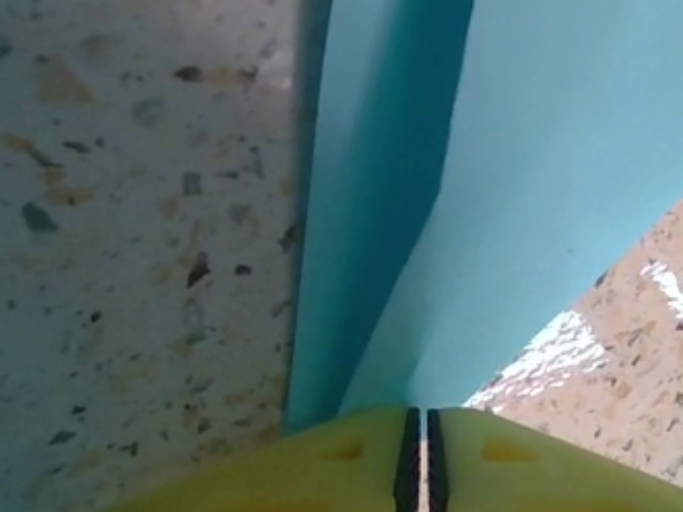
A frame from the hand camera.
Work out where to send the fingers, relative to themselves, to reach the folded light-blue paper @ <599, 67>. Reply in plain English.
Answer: To land the fingertips on the folded light-blue paper @ <599, 67>, translate the gripper 19 mm right, 40 mm up and 18 mm forward.
